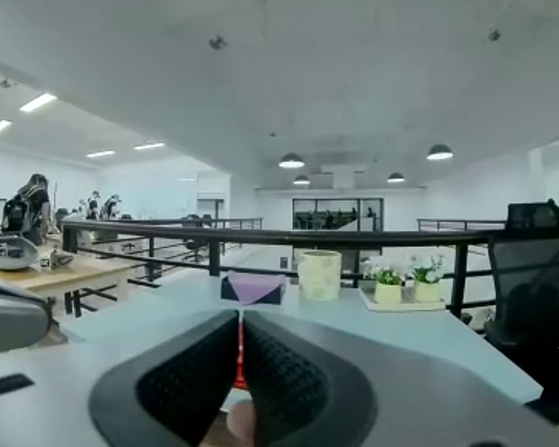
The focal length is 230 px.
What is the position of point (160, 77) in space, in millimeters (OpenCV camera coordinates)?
(-1501, -1891, 2408)

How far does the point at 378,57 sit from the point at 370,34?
507mm

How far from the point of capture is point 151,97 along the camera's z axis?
2358mm

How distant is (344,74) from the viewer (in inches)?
135.20

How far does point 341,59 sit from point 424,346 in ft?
12.600

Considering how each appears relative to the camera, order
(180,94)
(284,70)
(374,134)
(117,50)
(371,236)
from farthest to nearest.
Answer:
1. (374,134)
2. (284,70)
3. (180,94)
4. (117,50)
5. (371,236)

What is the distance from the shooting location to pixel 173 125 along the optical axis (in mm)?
2888

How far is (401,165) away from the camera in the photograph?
6.421m

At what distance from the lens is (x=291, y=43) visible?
2.779m

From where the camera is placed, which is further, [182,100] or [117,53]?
[182,100]

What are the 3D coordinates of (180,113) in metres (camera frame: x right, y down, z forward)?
(-1.429, -1.625, 2.977)

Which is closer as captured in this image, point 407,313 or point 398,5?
point 407,313

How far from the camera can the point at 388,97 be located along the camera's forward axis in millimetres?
3939

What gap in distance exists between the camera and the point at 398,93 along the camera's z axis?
148.75 inches

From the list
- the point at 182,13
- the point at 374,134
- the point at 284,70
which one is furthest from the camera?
the point at 374,134

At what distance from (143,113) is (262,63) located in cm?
202.7

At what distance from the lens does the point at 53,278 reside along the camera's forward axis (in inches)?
32.61

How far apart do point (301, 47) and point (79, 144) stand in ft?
20.148

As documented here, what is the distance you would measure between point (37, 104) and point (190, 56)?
8.702 ft

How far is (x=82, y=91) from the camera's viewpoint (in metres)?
1.471

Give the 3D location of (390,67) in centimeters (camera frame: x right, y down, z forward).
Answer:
(187.4, -244.9, 315.5)

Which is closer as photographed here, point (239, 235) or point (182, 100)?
point (239, 235)

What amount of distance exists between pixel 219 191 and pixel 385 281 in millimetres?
5439
